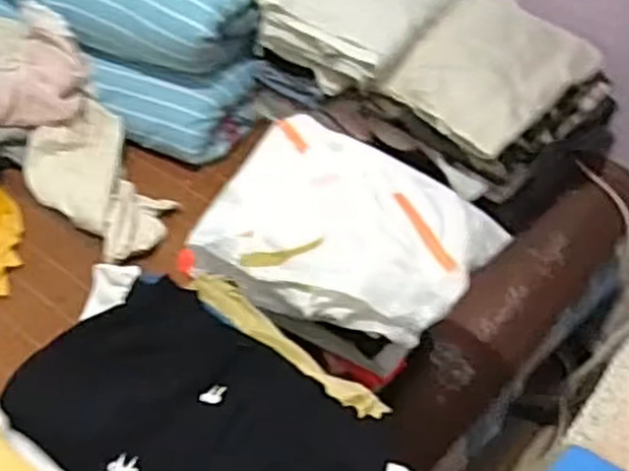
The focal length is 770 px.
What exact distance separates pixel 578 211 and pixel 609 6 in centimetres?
34.5

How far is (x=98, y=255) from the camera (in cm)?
121.2

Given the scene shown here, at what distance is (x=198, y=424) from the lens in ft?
2.017

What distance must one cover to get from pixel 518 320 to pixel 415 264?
0.518 metres

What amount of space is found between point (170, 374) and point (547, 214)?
937 millimetres

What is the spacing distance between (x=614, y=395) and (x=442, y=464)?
1.386 feet

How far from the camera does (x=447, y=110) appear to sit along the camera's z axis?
1251 mm

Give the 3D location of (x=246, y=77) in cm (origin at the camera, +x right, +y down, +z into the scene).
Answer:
(-13.1, -28.0, 142.4)

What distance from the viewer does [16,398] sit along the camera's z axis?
64.1 cm

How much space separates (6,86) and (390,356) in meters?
0.832

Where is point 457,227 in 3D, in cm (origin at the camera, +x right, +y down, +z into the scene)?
(15.0, -0.4, 90.4)

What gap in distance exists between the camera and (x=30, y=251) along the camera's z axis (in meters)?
1.205

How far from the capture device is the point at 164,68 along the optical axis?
1.373 metres

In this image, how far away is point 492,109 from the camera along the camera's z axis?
126.2cm

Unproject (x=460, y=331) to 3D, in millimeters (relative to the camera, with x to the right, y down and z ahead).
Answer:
(214, 152, 1236)

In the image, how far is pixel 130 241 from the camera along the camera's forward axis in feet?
4.062

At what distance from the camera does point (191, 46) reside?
4.296 ft
